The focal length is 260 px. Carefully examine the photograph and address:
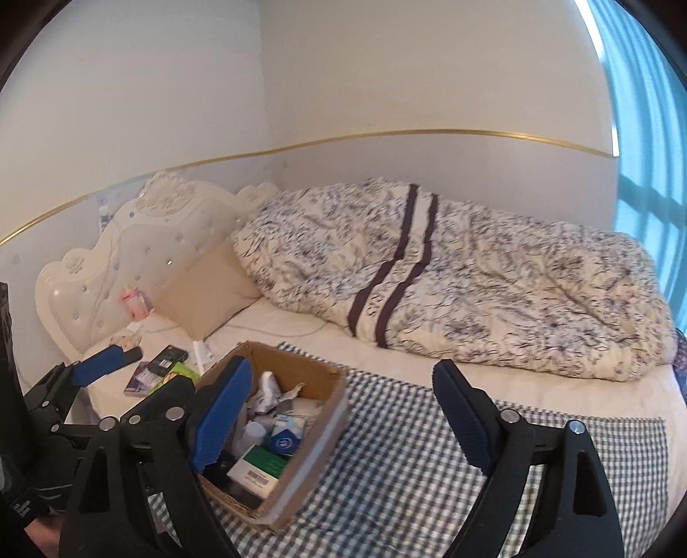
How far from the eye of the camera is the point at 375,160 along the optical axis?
4.162 ft

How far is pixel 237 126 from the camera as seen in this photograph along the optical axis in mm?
1334

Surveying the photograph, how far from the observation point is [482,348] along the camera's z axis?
53.5cm

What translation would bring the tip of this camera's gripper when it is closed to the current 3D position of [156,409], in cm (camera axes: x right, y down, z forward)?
(-9.2, 2.3, -3.3)

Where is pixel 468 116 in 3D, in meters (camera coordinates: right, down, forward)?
(0.580, -0.795, 0.933)

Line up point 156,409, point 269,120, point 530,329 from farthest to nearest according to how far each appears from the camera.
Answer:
1. point 269,120
2. point 530,329
3. point 156,409

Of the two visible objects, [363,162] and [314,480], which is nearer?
[314,480]

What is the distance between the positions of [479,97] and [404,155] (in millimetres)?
500

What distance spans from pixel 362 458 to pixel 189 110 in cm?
169.7

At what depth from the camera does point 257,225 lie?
945mm

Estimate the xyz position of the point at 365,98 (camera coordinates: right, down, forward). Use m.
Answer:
(0.120, -1.007, 1.143)

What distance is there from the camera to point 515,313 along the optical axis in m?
0.569

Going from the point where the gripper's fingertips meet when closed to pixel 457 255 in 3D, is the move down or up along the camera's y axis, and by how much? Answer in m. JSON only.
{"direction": "up", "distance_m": 0.153}

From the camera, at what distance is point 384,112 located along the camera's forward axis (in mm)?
1130

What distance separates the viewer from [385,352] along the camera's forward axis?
655mm

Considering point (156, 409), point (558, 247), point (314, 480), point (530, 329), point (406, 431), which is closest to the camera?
point (156, 409)

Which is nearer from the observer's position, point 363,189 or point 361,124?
point 363,189

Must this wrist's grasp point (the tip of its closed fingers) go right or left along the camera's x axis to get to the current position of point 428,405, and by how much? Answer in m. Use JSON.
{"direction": "right", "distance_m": 0.172}

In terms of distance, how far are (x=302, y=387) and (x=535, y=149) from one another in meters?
1.292

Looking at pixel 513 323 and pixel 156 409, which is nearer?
pixel 156 409

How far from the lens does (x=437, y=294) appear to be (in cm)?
72.0

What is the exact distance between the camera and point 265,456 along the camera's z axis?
1.077 ft

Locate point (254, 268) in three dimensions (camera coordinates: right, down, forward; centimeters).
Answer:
(-31.5, -7.4, 91.1)

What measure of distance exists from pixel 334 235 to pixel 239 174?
2.993 feet

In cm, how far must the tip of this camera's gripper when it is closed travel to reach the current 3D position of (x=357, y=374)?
48.4

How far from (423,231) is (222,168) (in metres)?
1.177

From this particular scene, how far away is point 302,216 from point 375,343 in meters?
0.543
